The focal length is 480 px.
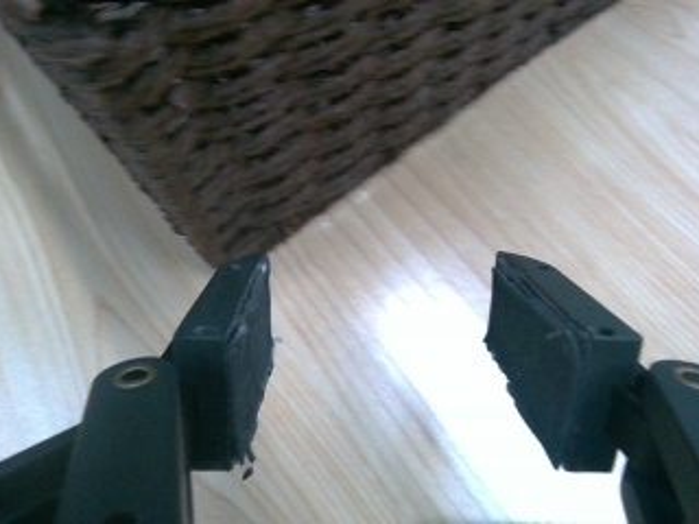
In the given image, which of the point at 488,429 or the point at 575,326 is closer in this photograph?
the point at 575,326

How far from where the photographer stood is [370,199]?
0.19 m

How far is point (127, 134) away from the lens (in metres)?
0.11

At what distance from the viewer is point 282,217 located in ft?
0.57

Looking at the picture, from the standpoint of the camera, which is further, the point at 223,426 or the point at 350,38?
the point at 350,38

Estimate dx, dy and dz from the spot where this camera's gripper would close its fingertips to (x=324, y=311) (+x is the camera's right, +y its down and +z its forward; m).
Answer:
(-0.016, 0.011, 0.060)

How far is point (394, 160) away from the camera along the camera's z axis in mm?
200

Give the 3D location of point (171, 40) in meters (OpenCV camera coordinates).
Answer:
(-0.038, -0.048, 0.101)

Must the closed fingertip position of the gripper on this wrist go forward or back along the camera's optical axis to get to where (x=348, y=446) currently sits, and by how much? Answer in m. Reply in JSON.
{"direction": "forward", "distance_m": 0.038}

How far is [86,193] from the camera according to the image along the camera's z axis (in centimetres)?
20.1

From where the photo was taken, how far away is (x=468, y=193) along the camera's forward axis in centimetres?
19.3

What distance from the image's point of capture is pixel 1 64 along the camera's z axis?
243 mm

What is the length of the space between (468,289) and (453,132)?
75mm

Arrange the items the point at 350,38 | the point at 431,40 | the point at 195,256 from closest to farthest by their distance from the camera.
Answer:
the point at 350,38
the point at 431,40
the point at 195,256

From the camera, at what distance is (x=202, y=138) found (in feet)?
0.41

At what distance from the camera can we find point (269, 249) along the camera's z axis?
18.4 centimetres

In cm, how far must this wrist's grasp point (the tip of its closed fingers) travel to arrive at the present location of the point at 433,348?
6.1

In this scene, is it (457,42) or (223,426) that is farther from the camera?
(457,42)

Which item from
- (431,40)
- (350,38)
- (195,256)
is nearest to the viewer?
(350,38)

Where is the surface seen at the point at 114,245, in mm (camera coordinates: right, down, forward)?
(-94, -7, 188)

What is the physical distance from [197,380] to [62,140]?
0.20 metres

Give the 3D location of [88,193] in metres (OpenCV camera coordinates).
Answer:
(-0.113, -0.030, 0.201)

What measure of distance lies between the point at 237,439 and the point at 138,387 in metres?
0.02

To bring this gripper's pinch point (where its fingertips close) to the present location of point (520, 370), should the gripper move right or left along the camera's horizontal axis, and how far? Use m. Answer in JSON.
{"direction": "right", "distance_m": 0.025}

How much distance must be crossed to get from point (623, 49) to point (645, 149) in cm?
6.2

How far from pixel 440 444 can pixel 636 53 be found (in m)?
0.20

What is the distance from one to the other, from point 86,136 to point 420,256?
0.536 feet
